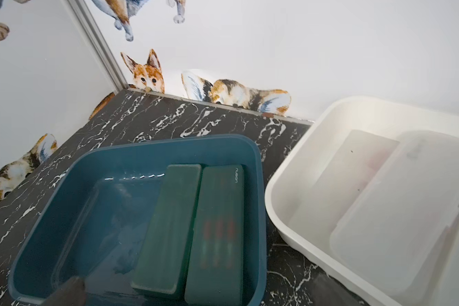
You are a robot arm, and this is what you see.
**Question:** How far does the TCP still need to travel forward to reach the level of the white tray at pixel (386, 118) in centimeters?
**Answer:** 26.0

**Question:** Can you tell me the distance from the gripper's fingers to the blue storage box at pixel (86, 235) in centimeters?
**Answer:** 38.3

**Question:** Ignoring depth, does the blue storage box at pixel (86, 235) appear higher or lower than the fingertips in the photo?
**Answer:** higher

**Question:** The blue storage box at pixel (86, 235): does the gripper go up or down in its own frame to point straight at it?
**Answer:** down

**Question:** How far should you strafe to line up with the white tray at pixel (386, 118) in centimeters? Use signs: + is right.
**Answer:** 26.8

